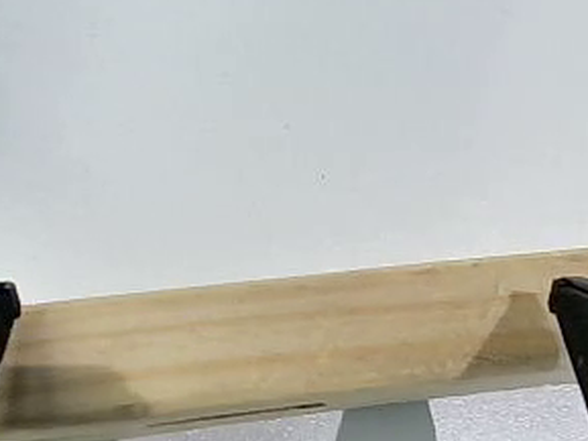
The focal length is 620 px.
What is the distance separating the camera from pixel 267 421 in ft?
0.404

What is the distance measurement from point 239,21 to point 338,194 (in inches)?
2.12

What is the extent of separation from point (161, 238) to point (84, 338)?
45 mm

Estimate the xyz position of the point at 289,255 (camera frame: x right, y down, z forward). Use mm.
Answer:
(-1, 8, 139)

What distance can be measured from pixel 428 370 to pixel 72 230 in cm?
8.3

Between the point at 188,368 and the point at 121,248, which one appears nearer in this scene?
the point at 188,368

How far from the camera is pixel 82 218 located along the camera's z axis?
0.454 feet

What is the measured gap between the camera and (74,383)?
0.099 metres

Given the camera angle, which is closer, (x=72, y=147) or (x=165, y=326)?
(x=165, y=326)

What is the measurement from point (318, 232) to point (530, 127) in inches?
2.35

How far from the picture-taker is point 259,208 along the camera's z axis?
143 millimetres

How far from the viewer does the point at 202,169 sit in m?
0.146

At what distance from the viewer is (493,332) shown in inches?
4.27

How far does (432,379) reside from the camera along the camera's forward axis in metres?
0.105

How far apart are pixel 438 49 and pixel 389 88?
18 millimetres

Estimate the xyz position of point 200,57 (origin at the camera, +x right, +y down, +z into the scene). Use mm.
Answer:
(-23, -41, 157)

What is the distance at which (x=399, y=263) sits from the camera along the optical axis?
0.459 feet

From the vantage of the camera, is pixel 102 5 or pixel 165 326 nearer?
pixel 165 326

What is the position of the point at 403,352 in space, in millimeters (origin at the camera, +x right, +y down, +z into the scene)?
(19, 23, 106)

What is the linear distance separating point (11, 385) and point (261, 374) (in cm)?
4.0

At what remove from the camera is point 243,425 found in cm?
12.3
